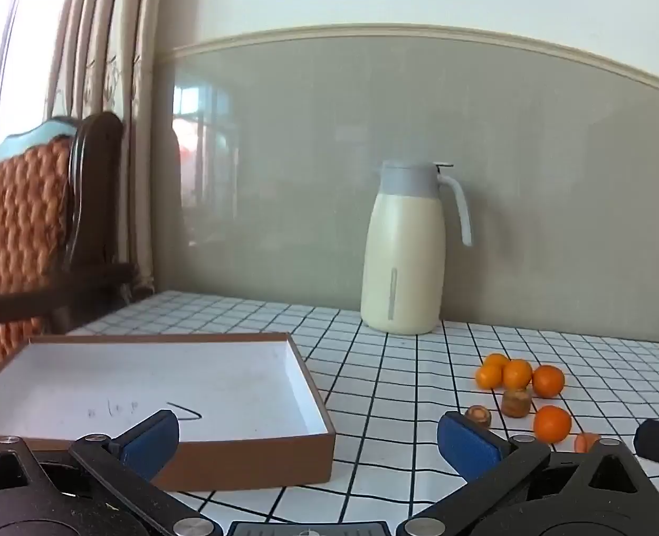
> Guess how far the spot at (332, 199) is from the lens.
741 millimetres
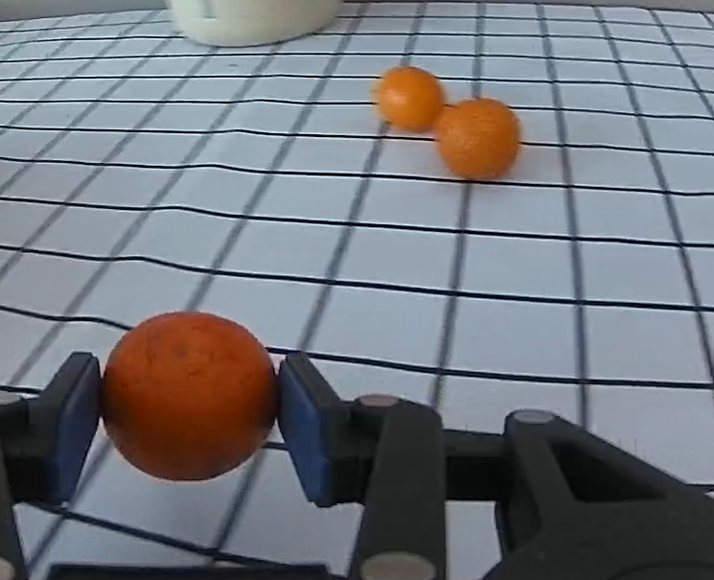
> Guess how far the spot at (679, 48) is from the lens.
441 millimetres
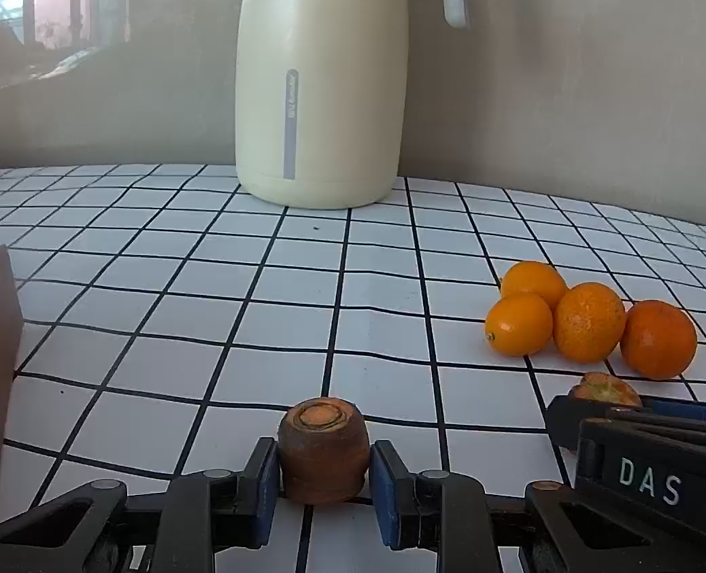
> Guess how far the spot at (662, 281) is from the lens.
330 millimetres
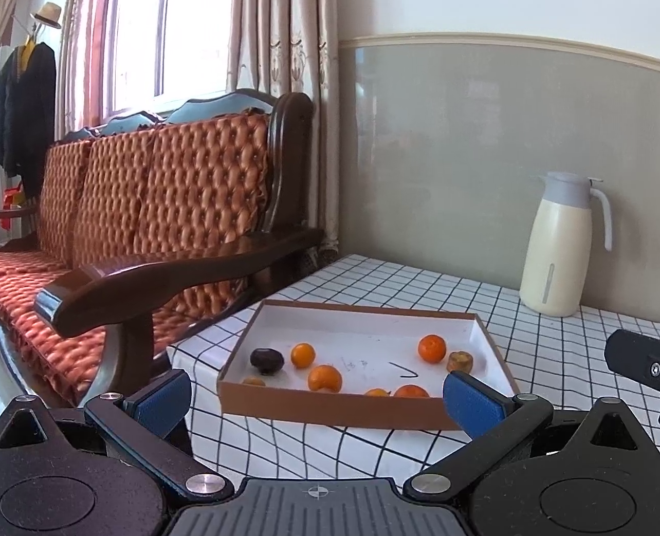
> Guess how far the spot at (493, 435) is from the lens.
75 millimetres
